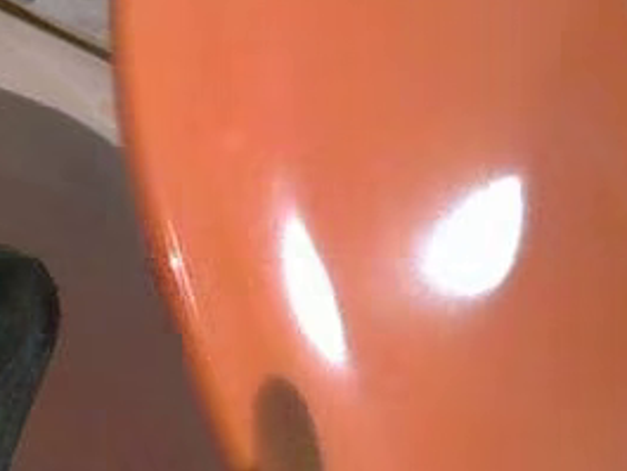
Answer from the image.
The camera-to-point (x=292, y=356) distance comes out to 0.140 metres.
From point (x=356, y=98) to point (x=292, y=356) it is 0.058 metres.
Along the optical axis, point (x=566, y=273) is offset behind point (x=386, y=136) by 0.042 metres.
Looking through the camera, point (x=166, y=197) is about 0.118 metres away.
